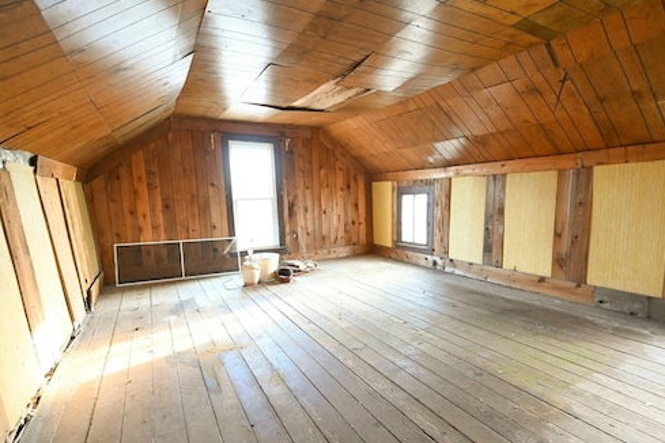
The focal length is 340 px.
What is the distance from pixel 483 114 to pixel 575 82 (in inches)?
37.6

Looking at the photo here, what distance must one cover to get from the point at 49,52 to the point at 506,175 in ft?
13.6

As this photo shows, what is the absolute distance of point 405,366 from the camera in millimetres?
2208

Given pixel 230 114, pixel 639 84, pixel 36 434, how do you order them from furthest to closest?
1. pixel 230 114
2. pixel 639 84
3. pixel 36 434

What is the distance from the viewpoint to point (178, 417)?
1807mm

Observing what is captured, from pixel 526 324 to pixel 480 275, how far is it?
1.60m

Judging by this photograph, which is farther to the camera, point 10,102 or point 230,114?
point 230,114

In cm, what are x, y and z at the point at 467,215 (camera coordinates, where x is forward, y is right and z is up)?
(461, 186, 7)

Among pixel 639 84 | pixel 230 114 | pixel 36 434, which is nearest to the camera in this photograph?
pixel 36 434

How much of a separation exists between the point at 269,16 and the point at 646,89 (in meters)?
2.61

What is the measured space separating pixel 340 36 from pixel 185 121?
345 centimetres

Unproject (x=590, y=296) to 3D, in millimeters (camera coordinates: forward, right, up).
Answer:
(3256, 2617, -766)

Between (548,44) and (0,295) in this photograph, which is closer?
(0,295)

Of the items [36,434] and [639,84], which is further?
[639,84]

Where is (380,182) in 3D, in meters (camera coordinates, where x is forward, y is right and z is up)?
(6.27, 0.89, 0.68)

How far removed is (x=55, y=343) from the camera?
252cm

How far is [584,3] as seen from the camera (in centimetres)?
189

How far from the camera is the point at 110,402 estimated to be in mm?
1990

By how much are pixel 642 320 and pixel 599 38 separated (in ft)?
7.80

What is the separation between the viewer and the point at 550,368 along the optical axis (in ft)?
6.84

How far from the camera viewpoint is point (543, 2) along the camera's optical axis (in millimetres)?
1873

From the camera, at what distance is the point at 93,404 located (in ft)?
6.53

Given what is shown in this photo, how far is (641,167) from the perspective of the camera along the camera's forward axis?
2882 mm
